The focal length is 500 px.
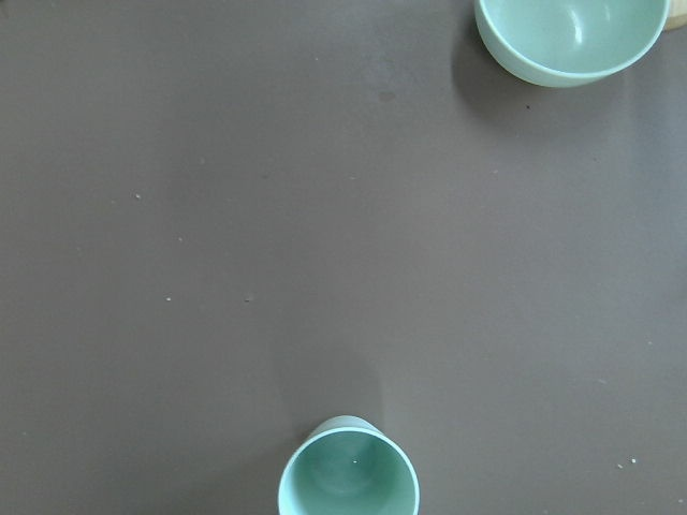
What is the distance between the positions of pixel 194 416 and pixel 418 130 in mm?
270

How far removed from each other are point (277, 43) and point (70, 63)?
16.1 cm

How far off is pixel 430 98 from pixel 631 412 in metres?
0.28

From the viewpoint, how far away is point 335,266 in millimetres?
370

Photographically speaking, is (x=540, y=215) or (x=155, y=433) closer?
(x=155, y=433)

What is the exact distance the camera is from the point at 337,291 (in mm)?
368

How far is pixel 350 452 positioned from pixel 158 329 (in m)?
0.16

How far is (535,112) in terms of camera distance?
15.21 inches

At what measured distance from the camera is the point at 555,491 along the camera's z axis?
356 mm

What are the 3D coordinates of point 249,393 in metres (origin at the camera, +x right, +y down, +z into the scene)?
(-0.069, 0.099, 0.359)

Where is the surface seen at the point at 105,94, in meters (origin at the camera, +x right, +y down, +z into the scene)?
(-0.184, -0.124, 0.381)

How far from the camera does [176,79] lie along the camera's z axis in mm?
383

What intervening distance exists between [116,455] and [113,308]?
4.11 inches

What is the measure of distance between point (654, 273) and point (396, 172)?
20.9cm

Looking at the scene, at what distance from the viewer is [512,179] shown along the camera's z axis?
380mm

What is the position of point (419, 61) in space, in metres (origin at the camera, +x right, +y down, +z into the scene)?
(0.058, -0.152, 0.389)

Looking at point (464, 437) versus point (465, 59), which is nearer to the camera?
point (464, 437)

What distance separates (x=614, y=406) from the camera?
363 mm

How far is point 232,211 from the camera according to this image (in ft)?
1.22

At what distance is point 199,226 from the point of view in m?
0.37
